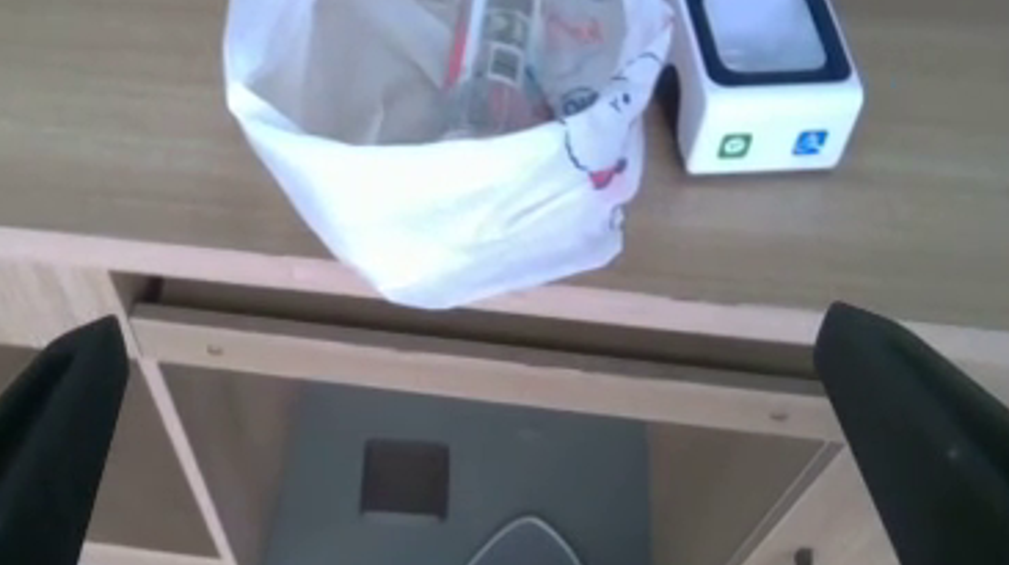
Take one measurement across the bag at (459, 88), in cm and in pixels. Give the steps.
Actual size ≈ 20.6 cm
Edge pixels: (224, 88), (651, 88)
Size in pixels = 651 − 224 = 427 px
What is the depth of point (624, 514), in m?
1.114
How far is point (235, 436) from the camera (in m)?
0.884
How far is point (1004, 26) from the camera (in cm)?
60.2
